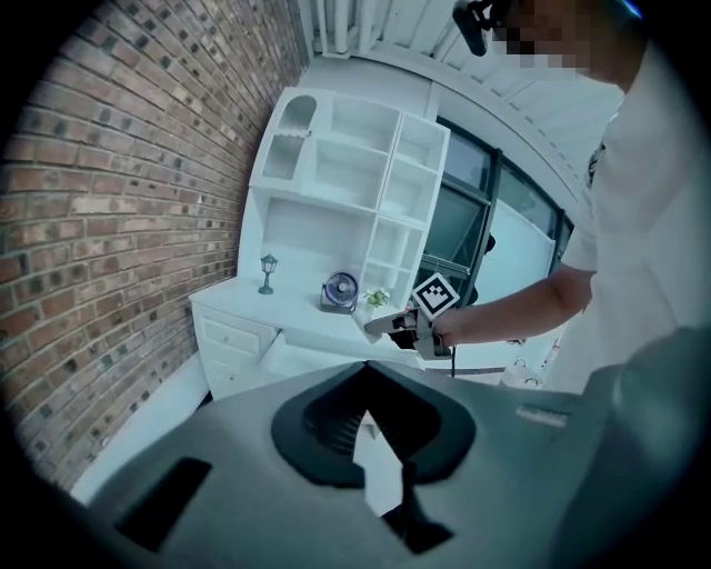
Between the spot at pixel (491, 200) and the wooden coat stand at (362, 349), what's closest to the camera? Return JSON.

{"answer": null}

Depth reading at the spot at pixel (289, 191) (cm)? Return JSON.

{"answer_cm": 76}

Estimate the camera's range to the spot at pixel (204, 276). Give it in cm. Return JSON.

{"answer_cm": 71}

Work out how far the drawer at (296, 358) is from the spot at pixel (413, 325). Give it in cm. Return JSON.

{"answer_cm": 49}

